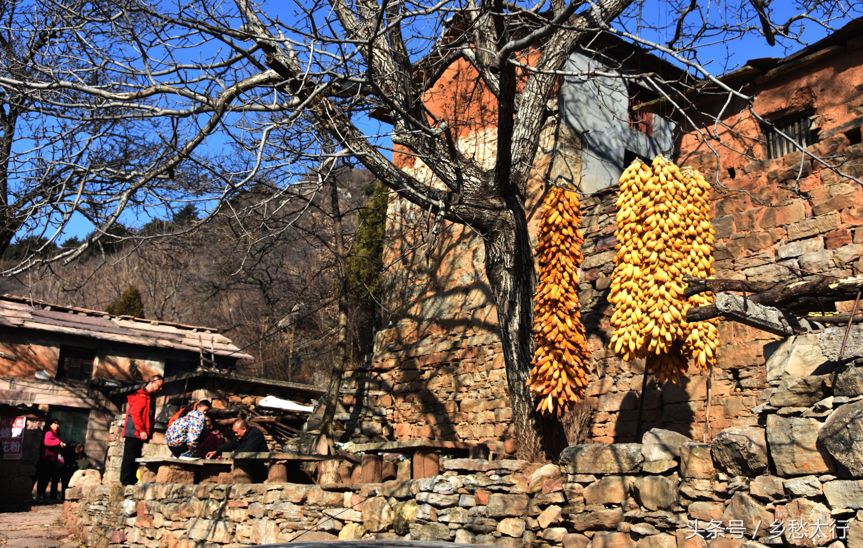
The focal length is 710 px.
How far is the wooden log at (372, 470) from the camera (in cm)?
649.6
